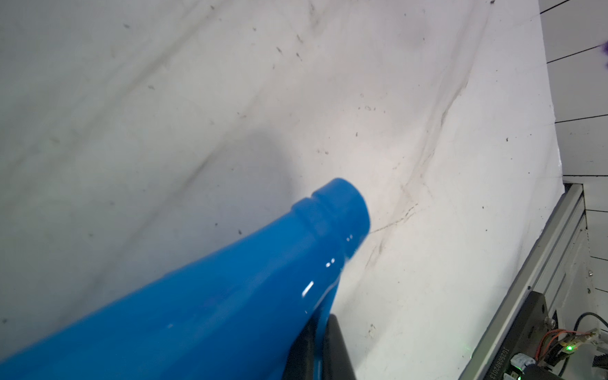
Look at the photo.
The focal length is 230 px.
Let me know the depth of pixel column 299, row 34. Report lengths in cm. Pixel column 299, row 34 sits about 10.4 cm away.
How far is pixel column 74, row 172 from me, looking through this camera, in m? Looks like 0.070 m.
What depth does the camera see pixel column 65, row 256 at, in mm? It's about 69 mm away.
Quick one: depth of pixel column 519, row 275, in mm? 235 mm or so.
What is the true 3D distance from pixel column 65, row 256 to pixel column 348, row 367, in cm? Straight line: 8.9 cm.
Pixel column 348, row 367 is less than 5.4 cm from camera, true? No.
